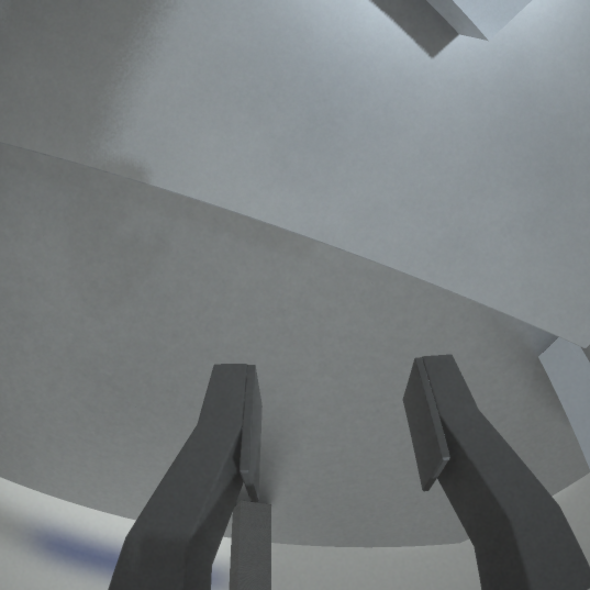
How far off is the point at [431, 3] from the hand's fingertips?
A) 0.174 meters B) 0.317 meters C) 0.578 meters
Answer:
A) 0.174 meters
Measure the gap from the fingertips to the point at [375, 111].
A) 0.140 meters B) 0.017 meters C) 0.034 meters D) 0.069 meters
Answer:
A) 0.140 meters
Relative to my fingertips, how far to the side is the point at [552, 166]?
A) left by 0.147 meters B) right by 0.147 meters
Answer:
B) right by 0.147 meters
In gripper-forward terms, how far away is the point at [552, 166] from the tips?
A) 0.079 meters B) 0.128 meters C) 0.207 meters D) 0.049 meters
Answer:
B) 0.128 meters
